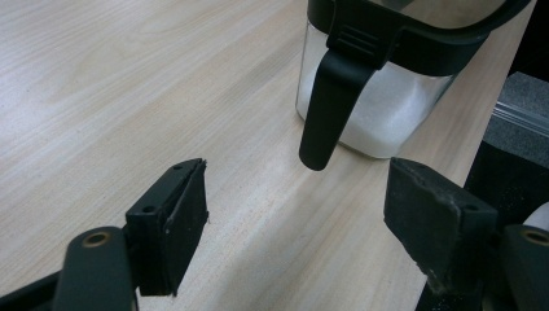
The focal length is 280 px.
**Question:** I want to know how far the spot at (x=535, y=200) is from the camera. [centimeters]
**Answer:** 29.6cm, roughly.

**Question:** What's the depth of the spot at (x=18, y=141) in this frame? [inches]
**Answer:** That's 6.6in.

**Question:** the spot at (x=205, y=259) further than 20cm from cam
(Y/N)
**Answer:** N

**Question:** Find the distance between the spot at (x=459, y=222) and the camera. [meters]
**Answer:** 0.066m.

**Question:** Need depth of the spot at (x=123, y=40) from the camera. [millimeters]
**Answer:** Maybe 224mm.

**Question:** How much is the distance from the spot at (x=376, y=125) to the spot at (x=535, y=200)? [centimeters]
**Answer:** roughly 27.9cm

